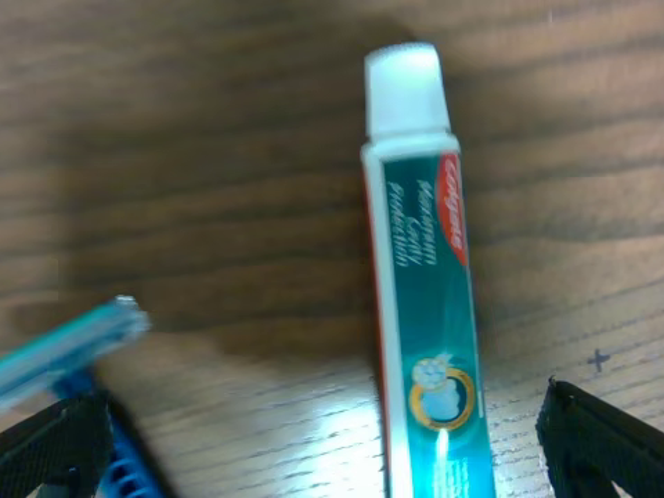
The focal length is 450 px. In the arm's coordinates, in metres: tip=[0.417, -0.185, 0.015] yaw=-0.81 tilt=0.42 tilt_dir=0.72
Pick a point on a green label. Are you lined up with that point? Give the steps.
Green label: pixel (448, 443)
Going straight down, the gripper lands at: (310, 375)
Offset right in the picture ≈ 0.031 m
Offset up in the picture ≈ -0.011 m
Picture right, in the arm's axes = (cos(yaw), sin(yaw)) = (cos(-0.81), sin(-0.81)) = (0.689, -0.724)
Picture up, in the arm's axes = (-sin(yaw), cos(yaw)) = (0.724, 0.689)
Move = offset right * picture right + offset up * picture up = 0.031 * (0.689, -0.724) + (-0.011) * (0.724, 0.689) = (0.013, -0.030) m
Target = tip + move = (0.417, -0.185) + (0.013, -0.030) = (0.430, -0.215) m
Distance to move = sqrt(0.013^2 + (-0.030)^2) = 0.033 m
Lined up (within 0.02 m)? 0.033 >= 0.02, so no
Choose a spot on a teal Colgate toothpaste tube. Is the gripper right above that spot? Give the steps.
Teal Colgate toothpaste tube: pixel (433, 403)
Going straight down, the gripper lands at: (310, 375)
Offset right in the picture ≈ 0.027 m
Offset up in the picture ≈ -0.001 m
Picture right, in the arm's axes = (cos(yaw), sin(yaw)) = (cos(-0.81), sin(-0.81)) = (0.689, -0.724)
Picture up, in the arm's axes = (-sin(yaw), cos(yaw)) = (0.724, 0.689)
Move = offset right * picture right + offset up * picture up = 0.027 * (0.689, -0.724) + (-0.001) * (0.724, 0.689) = (0.018, -0.020) m
Target = tip + move = (0.417, -0.185) + (0.018, -0.020) = (0.435, -0.205) m
Distance to move = sqrt(0.018^2 + (-0.020)^2) = 0.027 m
Lined up (within 0.02 m)? 0.027 >= 0.02, so no
